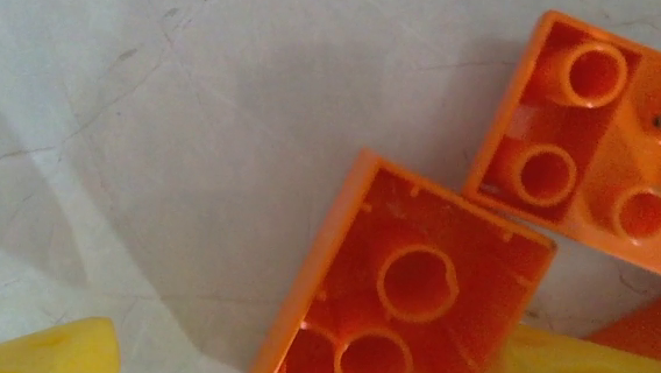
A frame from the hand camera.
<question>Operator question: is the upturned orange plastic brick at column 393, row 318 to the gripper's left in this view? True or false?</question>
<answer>false</answer>
